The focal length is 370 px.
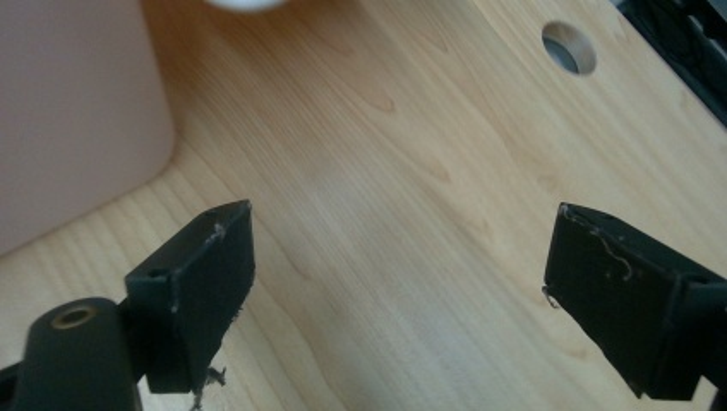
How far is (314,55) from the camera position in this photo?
207mm

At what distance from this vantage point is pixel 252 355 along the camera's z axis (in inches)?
6.02

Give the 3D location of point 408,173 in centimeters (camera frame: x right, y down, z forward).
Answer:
(2.5, -1.7, 20.2)

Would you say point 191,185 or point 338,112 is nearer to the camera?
point 191,185

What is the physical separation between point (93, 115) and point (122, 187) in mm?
36

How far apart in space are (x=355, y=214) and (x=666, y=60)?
34.3 centimetres

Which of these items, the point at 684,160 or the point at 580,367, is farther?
the point at 684,160

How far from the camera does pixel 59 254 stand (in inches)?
5.66

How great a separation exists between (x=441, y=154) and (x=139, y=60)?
160 mm

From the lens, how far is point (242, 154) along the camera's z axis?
178 millimetres

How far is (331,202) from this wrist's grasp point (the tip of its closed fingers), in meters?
0.076

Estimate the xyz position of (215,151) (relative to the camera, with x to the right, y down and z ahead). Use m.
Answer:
(-0.069, -0.025, 0.174)

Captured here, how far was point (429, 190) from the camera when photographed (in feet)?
0.665

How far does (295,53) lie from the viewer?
0.204 meters

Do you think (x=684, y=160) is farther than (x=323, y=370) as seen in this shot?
Yes

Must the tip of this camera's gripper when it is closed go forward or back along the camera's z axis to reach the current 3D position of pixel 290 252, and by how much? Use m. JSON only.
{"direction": "forward", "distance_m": 0.058}

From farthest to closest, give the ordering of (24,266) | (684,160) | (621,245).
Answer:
(684,160) > (24,266) > (621,245)

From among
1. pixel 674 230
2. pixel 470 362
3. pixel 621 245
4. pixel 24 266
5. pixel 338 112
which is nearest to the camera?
pixel 621 245

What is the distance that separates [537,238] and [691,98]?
0.730ft

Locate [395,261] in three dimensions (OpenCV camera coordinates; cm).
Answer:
(1.6, 2.8, 18.4)

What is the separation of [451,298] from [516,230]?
6.0cm

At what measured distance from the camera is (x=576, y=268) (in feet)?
0.276

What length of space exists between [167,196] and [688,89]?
0.398 meters

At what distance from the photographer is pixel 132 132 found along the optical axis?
0.539 feet

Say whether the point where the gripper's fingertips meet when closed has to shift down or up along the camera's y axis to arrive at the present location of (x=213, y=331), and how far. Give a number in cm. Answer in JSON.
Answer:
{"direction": "down", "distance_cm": 1.9}

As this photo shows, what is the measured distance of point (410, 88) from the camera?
221 mm

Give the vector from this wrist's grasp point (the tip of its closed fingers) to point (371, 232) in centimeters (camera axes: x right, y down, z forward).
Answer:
(-0.5, 0.7, 7.3)
